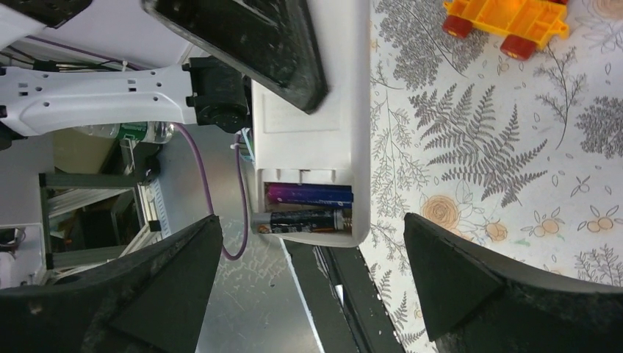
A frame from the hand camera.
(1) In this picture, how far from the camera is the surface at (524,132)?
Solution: 11.7 in
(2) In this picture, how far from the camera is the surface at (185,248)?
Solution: 4.2 in
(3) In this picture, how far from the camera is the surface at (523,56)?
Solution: 11.0 in
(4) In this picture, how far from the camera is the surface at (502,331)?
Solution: 2.8 in
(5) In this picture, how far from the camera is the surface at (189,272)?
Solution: 4.3 in
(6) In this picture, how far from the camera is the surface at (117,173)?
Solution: 106.5 in
